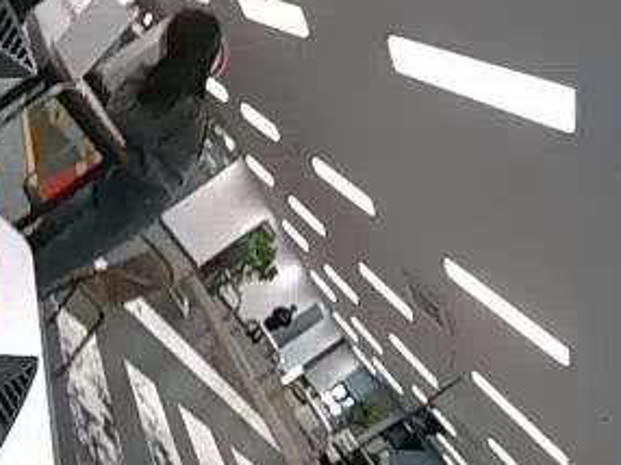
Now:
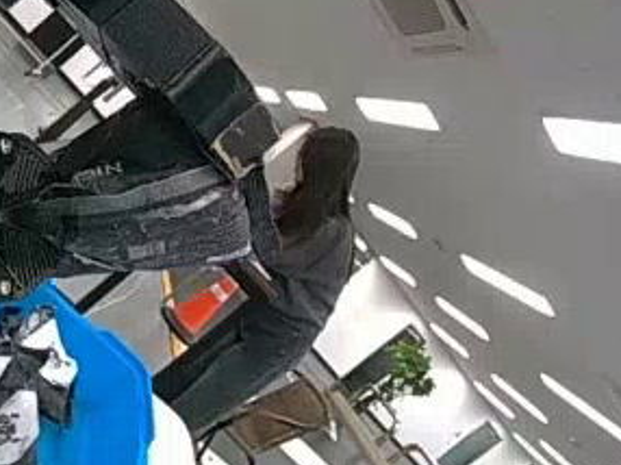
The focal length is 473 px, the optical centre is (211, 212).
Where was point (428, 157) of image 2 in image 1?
[297, 63]
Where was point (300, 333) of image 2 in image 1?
[152, 201]
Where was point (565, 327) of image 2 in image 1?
[381, 223]
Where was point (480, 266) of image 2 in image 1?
[327, 168]
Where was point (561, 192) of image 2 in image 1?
[395, 107]
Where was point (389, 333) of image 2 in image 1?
[246, 227]
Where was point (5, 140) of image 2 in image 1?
out of view
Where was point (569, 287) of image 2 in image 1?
[390, 192]
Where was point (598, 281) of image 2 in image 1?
[409, 187]
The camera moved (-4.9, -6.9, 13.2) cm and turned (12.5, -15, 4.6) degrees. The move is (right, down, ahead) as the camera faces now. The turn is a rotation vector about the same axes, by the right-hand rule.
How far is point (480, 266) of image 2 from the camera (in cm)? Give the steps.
Same point in image 1: (327, 168)
Lens distortion: small
With the camera's turn undone = (327, 168) rotated by (-12.5, 15, -4.6) degrees = (471, 257)
Disparity in x = 471 - 480 = -9 px, too small to triangulate
Estimated depth ~ 522.3 cm
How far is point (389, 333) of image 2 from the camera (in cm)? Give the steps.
Same point in image 1: (246, 227)
Lens distortion: small
With the camera's turn undone = (246, 227) rotated by (-12.5, 15, -4.6) degrees = (385, 329)
Disparity in x = 385 - 389 = -4 px, too small to triangulate
Estimated depth ~ 819.5 cm
